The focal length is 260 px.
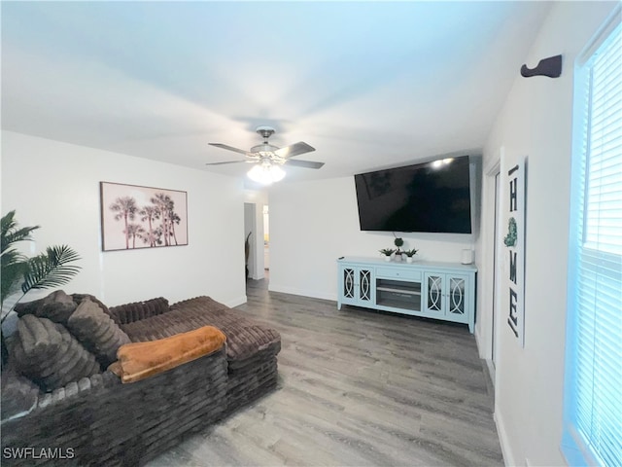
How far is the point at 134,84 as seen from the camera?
5.10 ft

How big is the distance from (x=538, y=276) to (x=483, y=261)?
76.3 inches

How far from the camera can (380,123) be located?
216 centimetres

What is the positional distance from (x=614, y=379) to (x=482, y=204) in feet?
9.13

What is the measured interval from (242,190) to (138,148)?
193cm

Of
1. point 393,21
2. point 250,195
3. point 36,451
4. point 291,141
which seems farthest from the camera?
point 250,195

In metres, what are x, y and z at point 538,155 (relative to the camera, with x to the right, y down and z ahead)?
(0.99, -0.34, 1.13)

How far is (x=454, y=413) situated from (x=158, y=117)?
325 cm

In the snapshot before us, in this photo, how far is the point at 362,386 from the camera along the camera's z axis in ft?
7.87

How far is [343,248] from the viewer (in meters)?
4.87

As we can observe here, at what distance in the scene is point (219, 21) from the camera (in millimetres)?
1080

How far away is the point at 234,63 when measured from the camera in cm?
136

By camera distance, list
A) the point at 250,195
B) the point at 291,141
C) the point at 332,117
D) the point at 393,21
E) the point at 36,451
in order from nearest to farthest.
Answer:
1. the point at 393,21
2. the point at 36,451
3. the point at 332,117
4. the point at 291,141
5. the point at 250,195

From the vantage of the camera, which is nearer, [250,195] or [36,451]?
[36,451]

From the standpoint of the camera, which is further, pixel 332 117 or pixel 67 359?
pixel 332 117

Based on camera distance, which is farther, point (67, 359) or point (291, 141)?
point (291, 141)

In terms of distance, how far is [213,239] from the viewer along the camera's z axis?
425 centimetres

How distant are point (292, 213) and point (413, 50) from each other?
4222 mm

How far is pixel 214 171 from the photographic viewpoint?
13.5 feet

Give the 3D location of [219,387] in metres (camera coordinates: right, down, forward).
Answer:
(-0.69, 1.16, 1.97)

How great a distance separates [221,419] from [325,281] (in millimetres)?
3227

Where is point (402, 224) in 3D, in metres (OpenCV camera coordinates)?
(1.36, -0.14, 3.85)

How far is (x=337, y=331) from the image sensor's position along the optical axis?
3611 mm
